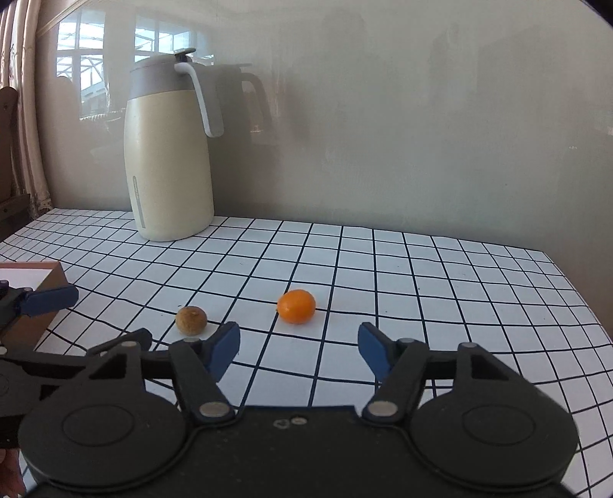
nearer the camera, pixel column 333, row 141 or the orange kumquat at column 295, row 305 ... The orange kumquat at column 295, row 305.
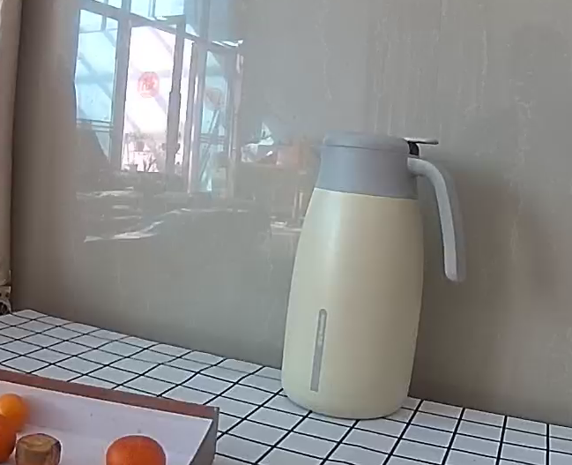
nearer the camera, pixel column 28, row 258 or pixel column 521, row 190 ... Pixel column 521, row 190.
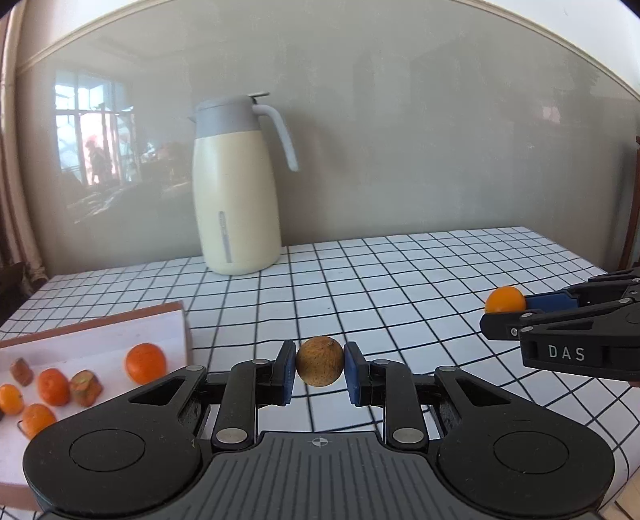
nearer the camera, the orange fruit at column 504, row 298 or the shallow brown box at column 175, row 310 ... The orange fruit.
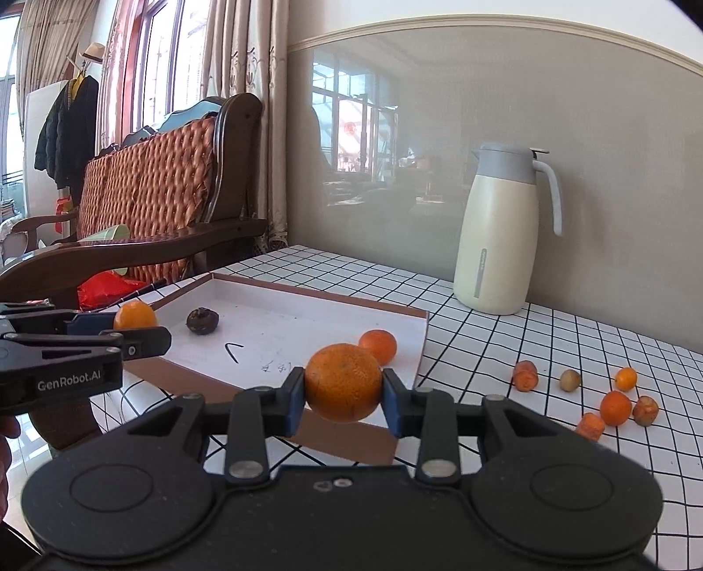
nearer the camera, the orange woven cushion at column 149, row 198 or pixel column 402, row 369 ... Pixel column 402, row 369.
